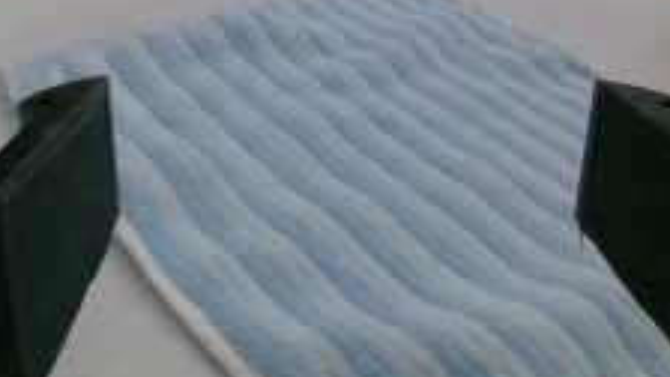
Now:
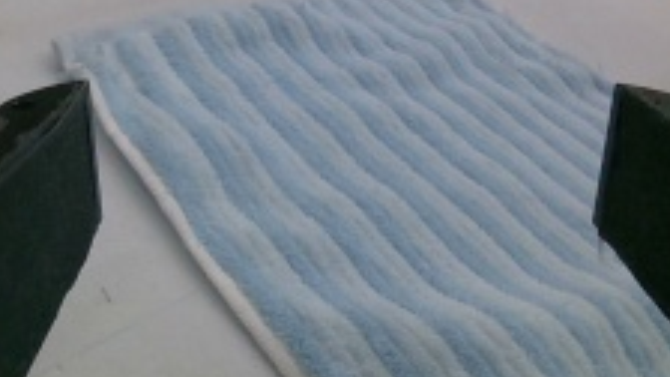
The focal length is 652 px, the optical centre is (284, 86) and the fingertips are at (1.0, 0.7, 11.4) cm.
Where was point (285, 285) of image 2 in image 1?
[258, 310]
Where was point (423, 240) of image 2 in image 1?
[403, 247]
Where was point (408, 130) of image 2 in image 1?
[379, 131]
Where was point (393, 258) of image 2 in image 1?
[372, 269]
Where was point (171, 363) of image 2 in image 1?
out of view
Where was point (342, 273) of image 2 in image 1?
[318, 291]
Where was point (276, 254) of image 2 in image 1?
[246, 276]
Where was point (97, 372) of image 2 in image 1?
out of view
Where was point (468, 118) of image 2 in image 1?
[441, 113]
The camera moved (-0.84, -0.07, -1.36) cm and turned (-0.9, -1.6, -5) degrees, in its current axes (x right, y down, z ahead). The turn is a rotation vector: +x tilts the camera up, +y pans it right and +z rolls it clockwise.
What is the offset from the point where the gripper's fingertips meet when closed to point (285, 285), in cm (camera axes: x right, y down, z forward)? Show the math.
Same point in image 1: (258, 310)
Lens distortion: small
Without the rotation = (258, 310) rotated by (0.9, 1.6, 5) degrees = (257, 296)
Disparity in x = 257 − 285 = -28 px
Pixels from centre = 257 − 284 = -27 px
Depth = (focal length × move right − pixels from centre × move ahead) / disparity = (652 × (-0.84) − (-27) × (-1.36)) / (-28) = (-547.68 − 36.72) / (-28) = -584.4 / (-28) = 20.9 cm
Right of the camera = (x − centre x) × depth / focal length = (285 − 284) × 20.9 / 652 = 0.0 cm
Down from the camera = (y − centre y) × depth / focal length = (285 − 86) × 20.9 / 652 = 6.4 cm
From the fingertips = (right, down, depth) − fingertips = (0.0, 6.4, 20.9) − (1.0, 0.7, 11.4) = (-1.0, 5.7, 9.5) cm
Between the fingers? no
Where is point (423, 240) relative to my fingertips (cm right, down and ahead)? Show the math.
Same point in image 1: (403, 247)
Lens distortion: small
Without the rotation = (403, 247) rotated by (0.9, 1.6, 5) degrees = (407, 248)
Disparity in x = 407 − 423 = -16 px
Pixels from centre = 407 − 284 = 123 px
Depth = (focal length × move right − pixels from centre × move ahead) / disparity = (652 × (-0.84) − 123 × (-1.36)) / (-16) = (-547.68 − (-167.28)) / (-16) = -380.4 / (-16) = 23.8 cm
Right of the camera = (x − centre x) × depth / focal length = (423 − 284) × 23.8 / 652 = 5.1 cm
Down from the camera = (y − centre y) × depth / focal length = (240 − 86) × 23.8 / 652 = 5.6 cm
From the fingertips = (right, down, depth) − fingertips = (5.1, 5.6, 23.8) − (1.0, 0.7, 11.4) = (4.1, 4.9, 12.4) cm
Between the fingers? no
